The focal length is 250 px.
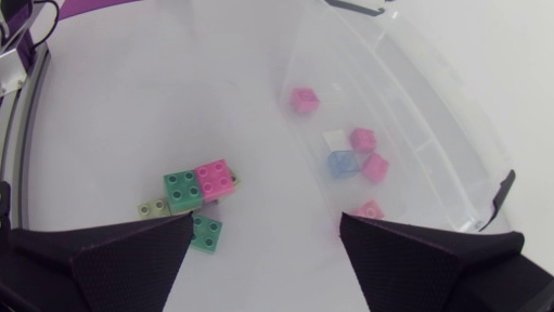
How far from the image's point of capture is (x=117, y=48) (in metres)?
0.328

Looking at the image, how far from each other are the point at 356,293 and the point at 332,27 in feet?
0.922

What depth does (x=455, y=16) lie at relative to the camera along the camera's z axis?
0.448m

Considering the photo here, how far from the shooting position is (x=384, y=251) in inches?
2.60

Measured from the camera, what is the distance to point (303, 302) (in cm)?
22.7

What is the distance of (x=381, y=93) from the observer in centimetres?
16.3

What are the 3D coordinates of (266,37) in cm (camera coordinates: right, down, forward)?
(-2.0, -23.4, 44.7)

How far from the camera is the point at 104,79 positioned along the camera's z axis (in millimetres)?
290

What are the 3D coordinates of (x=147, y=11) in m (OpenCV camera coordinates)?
(-0.270, -0.307, 0.403)

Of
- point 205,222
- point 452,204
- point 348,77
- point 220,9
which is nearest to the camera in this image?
point 452,204

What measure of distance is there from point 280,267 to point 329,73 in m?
0.202

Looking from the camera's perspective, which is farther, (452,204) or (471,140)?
(471,140)

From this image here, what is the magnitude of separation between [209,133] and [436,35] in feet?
2.151

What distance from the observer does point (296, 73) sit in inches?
11.38

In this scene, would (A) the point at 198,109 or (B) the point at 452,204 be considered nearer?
(B) the point at 452,204

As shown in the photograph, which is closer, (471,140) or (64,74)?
(471,140)

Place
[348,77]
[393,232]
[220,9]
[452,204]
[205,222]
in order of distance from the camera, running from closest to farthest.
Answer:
[393,232] < [452,204] < [348,77] < [205,222] < [220,9]

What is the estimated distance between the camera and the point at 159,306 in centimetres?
6.7

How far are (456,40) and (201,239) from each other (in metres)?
0.723

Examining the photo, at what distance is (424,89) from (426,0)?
0.474m

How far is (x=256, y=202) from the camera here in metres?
0.271

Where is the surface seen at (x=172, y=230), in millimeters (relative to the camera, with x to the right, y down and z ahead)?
(-38, 28, 83)

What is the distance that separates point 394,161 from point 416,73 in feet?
0.654
